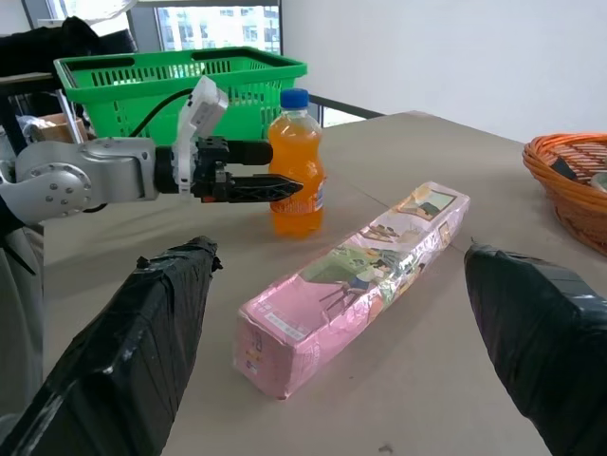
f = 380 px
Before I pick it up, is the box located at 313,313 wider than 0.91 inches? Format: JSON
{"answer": true}
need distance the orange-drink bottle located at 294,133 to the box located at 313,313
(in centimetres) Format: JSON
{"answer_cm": 18.3}
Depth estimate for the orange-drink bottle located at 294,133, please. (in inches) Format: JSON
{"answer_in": 13.7}
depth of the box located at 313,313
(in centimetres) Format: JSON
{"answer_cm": 23.1}
